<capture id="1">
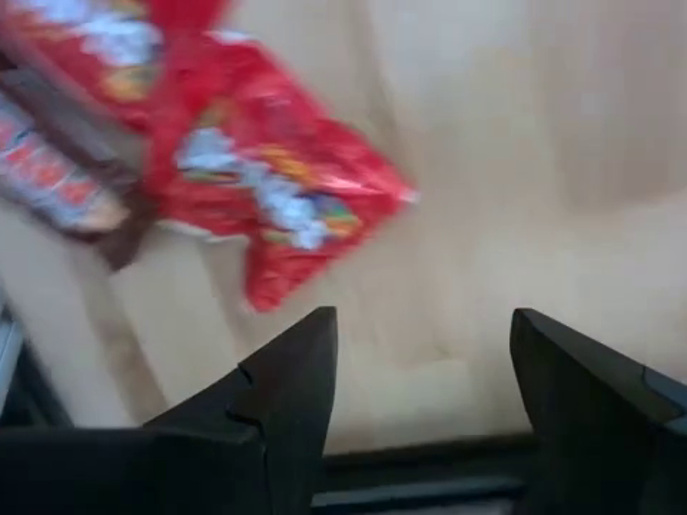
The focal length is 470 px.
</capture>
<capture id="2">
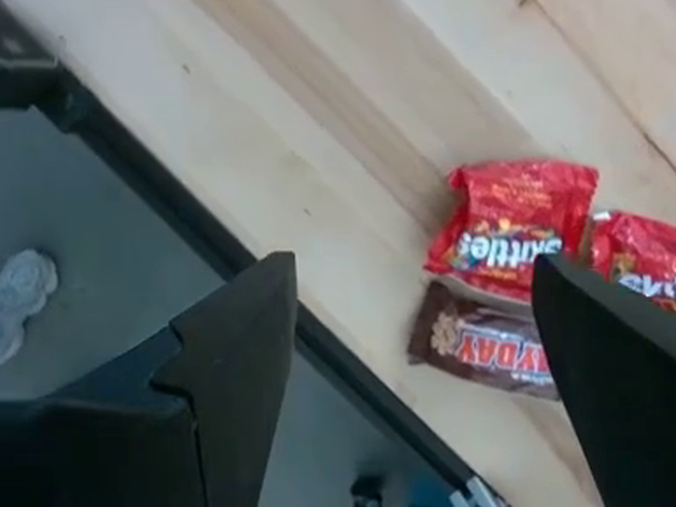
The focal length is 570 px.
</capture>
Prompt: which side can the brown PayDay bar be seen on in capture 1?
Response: left

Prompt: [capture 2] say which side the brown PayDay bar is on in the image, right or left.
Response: right

